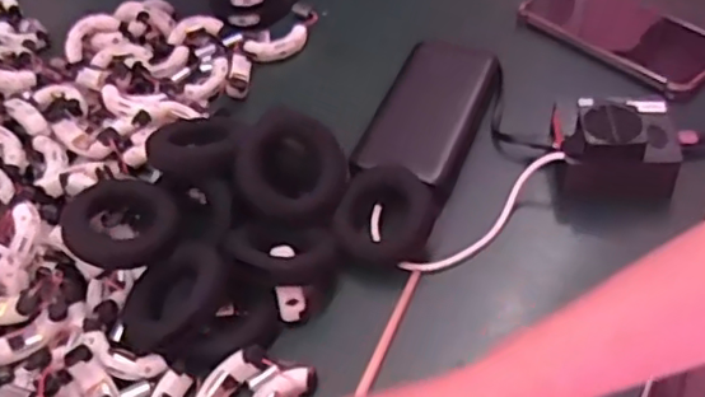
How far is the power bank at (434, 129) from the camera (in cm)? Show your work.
Edges: (481, 50), (423, 182)
Physical size: about 11.0 cm
Size in pixels = sqrt((481 - 423)^2 + (182 - 50)^2) = 144 px
Focal length: about 740 px
Depth = focal length * physical size / size in pixels = 740 * 11.0 / 144 = 56.5 cm
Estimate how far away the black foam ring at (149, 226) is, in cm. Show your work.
Edges: (59, 223), (180, 223)
Physical size: about 7.7 cm
Size in pixels = 180 - 59 = 121 px
Depth = focal length * physical size / size in pixels = 740 * 7.7 / 121 = 47.1 cm
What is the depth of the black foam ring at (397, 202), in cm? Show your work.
Edges: (333, 215), (436, 215)
Physical size: about 6.9 cm
Size in pixels = 436 - 333 = 103 px
Depth = focal length * physical size / size in pixels = 740 * 6.9 / 103 = 49.6 cm
